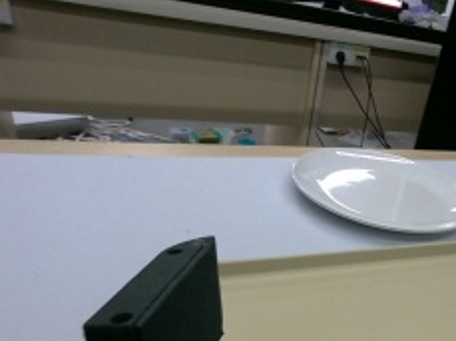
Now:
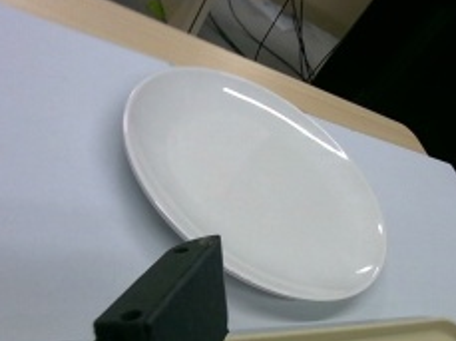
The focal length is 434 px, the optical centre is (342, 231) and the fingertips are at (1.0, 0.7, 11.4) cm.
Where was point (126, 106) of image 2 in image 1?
[292, 169]
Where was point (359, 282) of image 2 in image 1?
out of view
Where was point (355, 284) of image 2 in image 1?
[455, 219]
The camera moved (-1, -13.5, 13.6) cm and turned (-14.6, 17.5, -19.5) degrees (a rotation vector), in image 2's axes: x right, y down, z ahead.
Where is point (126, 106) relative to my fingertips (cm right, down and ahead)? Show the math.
Same point in image 1: (292, 169)
Lens distortion: small
Corrected for the turn = (292, 169) rotated by (14.6, -17.5, 19.5) degrees = (190, -1)
Parallax in y = -1 − 106 = -107 px
Pixels from centre = -1 − 231 = -232 px
Depth = (focal length × move down − pixels from centre × move ahead) / parallax = (434 × (-13.5) − (-232) × 13.6) / (-107) = (-5859 − (-3155.2)) / (-107) = -2703.8 / (-107) = 25.3 cm
Right of the camera = (x − centre x) × depth / focal length = (126 − 342) × 25.3 / 434 = -12.6 cm
Down from the camera = (y − centre y) × depth / focal length = (106 − 231) × 25.3 / 434 = -7.3 cm
From the fingertips = (right, down, depth) − fingertips = (-12.6, -7.3, 25.3) − (1.0, 0.7, 11.4) = (-13.6, -8.0, 13.9) cm
Would the fingertips close on that exact spot? no
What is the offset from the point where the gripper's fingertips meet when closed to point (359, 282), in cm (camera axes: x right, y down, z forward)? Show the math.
Same point in image 1: out of view, so can't triangulate
Depth ≈ 29.6 cm
Right of the camera = (x − centre x) × depth / focal length = (359 − 342) × 29.6 / 434 = 1.2 cm
Down from the camera = (y − centre y) × depth / focal length = (282 − 231) × 29.6 / 434 = 3.5 cm
From the fingertips = (right, down, depth) − fingertips = (1.2, 3.5, 29.6) − (1.0, 0.7, 11.4) = (0.2, 2.8, 18.2) cm
Would the fingertips close on that exact spot? no
